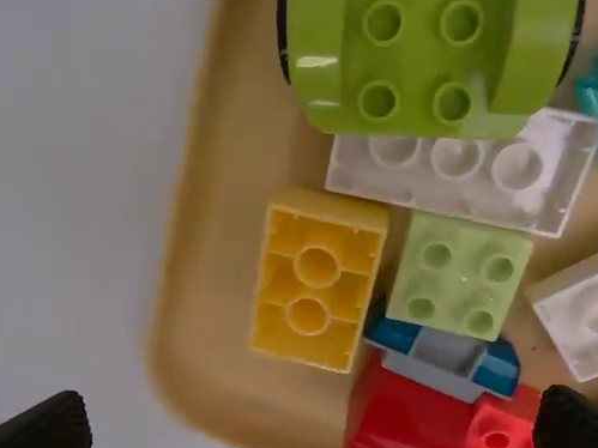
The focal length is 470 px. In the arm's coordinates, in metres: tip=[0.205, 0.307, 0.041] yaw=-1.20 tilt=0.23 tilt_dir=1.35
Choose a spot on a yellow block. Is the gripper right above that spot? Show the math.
Yellow block: pixel (319, 279)
Spot straight below the gripper: (345, 306)
Gap right in the picture ~ -0.007 m
Gap up in the picture ~ 0.009 m
Picture right, in the arm's axes = (cos(yaw), sin(yaw)) = (cos(-1.20), sin(-1.20)) = (0.362, -0.932)
Picture up, in the arm's axes = (-sin(yaw), cos(yaw)) = (0.932, 0.362)
Move = gap right * picture right + gap up * picture up = -0.007 * (0.362, -0.932) + 0.009 * (0.932, 0.362) = (0.006, 0.010) m
Goal = tip + move = (0.205, 0.307) + (0.006, 0.010) = (0.211, 0.317) m
Distance to move = sqrt(0.006**2 + 0.010**2) = 0.012 m
Lined up (within 0.02 m)? 0.012 < 0.02, so yes
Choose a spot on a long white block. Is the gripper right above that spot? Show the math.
Long white block: pixel (464, 170)
Spot straight below the gripper: (345, 306)
Gap right in the picture ~ 0.032 m
Gap up in the picture ~ 0.041 m
Picture right, in the arm's axes = (cos(yaw), sin(yaw)) = (cos(-1.20), sin(-1.20)) = (0.362, -0.932)
Picture up, in the arm's axes = (-sin(yaw), cos(yaw)) = (0.932, 0.362)
Move = gap right * picture right + gap up * picture up = 0.032 * (0.362, -0.932) + 0.041 * (0.932, 0.362) = (0.050, -0.015) m
Goal = tip + move = (0.205, 0.307) + (0.050, -0.015) = (0.255, 0.292) m
Distance to move = sqrt(0.050**2 + (-0.015)**2) = 0.052 m
Lined up (within 0.02 m)? 0.052 >= 0.02, so no
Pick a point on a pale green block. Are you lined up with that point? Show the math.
Pale green block: pixel (461, 274)
Spot straight below the gripper: (345, 306)
Gap right in the picture ~ 0.033 m
Gap up in the picture ~ 0.012 m
Picture right, in the arm's axes = (cos(yaw), sin(yaw)) = (cos(-1.20), sin(-1.20)) = (0.362, -0.932)
Picture up, in the arm's axes = (-sin(yaw), cos(yaw)) = (0.932, 0.362)
Move = gap right * picture right + gap up * picture up = 0.033 * (0.362, -0.932) + 0.012 * (0.932, 0.362) = (0.023, -0.026) m
Goal = tip + move = (0.205, 0.307) + (0.023, -0.026) = (0.228, 0.281) m
Distance to move = sqrt(0.023**2 + (-0.026)**2) = 0.035 m
Lined up (within 0.02 m)? 0.035 >= 0.02, so no
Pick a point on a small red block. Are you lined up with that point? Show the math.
Small red block: pixel (501, 447)
Spot straight below the gripper: (345, 306)
Gap right in the picture ~ 0.052 m
Gap up in the picture ~ -0.050 m
Picture right, in the arm's axes = (cos(yaw), sin(yaw)) = (cos(-1.20), sin(-1.20)) = (0.362, -0.932)
Picture up, in the arm's axes = (-sin(yaw), cos(yaw)) = (0.932, 0.362)
Move = gap right * picture right + gap up * picture up = 0.052 * (0.362, -0.932) + (-0.050) * (0.932, 0.362) = (-0.028, -0.067) m
Goal = tip + move = (0.205, 0.307) + (-0.028, -0.067) = (0.177, 0.240) m
Distance to move = sqrt((-0.028)**2 + (-0.067)**2) = 0.073 m
Lined up (within 0.02 m)? 0.073 >= 0.02, so no
